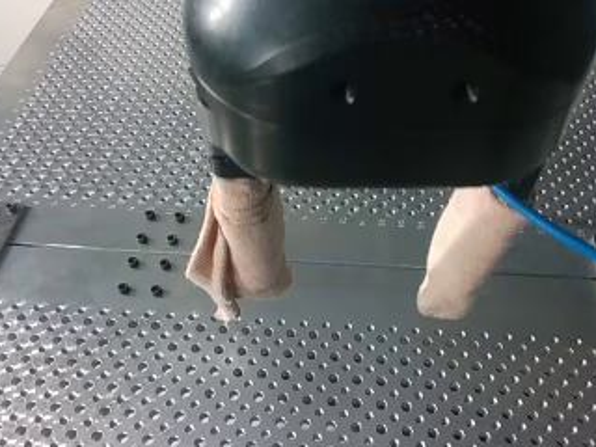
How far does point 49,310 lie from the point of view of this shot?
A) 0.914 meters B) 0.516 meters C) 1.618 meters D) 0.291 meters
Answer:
B
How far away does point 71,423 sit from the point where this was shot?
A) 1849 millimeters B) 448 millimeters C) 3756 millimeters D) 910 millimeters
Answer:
B
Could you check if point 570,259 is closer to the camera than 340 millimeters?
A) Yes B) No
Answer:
B
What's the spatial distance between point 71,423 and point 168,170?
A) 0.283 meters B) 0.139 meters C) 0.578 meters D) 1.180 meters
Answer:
A
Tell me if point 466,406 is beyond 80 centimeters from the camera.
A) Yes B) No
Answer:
B
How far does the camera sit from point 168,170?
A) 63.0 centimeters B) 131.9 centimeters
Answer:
A
